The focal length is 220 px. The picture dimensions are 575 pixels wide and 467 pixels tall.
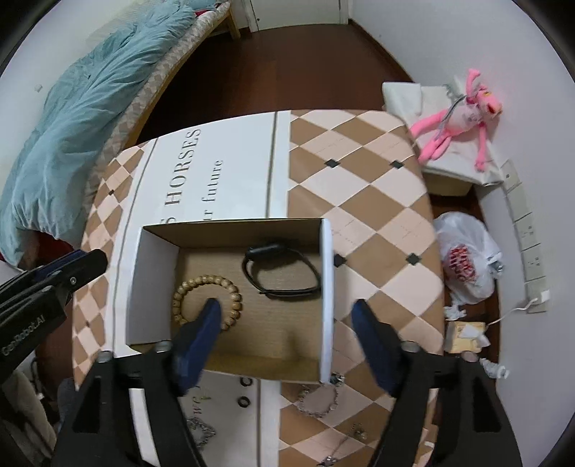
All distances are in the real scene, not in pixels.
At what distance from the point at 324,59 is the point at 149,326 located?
1576 mm

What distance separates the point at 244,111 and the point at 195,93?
1.580ft

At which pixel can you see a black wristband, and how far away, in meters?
(284, 273), 0.222 meters

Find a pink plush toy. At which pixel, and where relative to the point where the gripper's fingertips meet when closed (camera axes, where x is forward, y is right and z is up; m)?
(456,122), offset (0.322, 0.527, 0.413)

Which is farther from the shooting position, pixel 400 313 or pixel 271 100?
pixel 271 100

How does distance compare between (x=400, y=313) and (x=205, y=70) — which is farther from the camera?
(x=205, y=70)

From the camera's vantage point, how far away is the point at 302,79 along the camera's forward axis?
3.194ft

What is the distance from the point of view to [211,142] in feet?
0.973

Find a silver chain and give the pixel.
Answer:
(318, 401)

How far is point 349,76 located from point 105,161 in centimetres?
122.7

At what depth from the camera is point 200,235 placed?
0.203 m

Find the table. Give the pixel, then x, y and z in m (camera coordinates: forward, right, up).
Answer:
(359, 172), at (0.246, 0.089, 0.086)

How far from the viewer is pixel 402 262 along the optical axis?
0.208 meters

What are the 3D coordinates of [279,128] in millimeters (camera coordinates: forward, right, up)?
(285, -9, 165)

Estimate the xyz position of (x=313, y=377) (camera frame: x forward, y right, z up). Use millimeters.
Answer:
(138, 20, -95)

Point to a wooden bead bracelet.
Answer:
(232, 287)

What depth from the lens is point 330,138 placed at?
267 mm

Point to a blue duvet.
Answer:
(83, 108)

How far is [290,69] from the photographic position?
3.363 feet

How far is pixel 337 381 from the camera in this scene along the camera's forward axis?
0.184 meters

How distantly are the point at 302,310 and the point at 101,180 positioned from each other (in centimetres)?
46.5

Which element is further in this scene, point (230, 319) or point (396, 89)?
point (396, 89)

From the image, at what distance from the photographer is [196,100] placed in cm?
104.4
